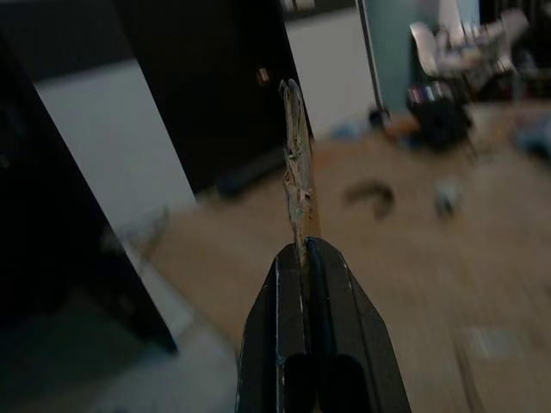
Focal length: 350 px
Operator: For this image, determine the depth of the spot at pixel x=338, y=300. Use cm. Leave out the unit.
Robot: 7.6
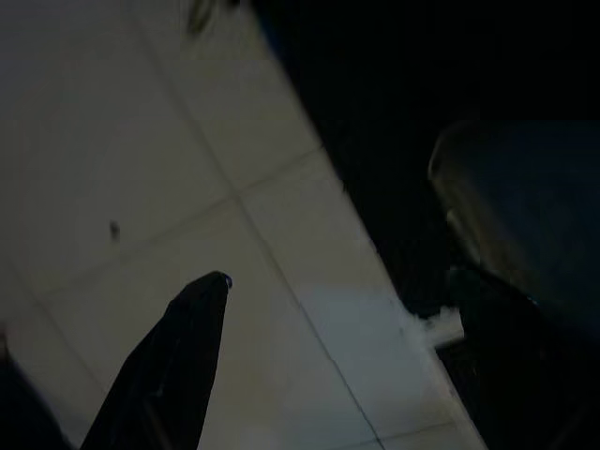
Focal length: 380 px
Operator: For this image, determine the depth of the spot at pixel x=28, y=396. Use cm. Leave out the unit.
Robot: 93.8
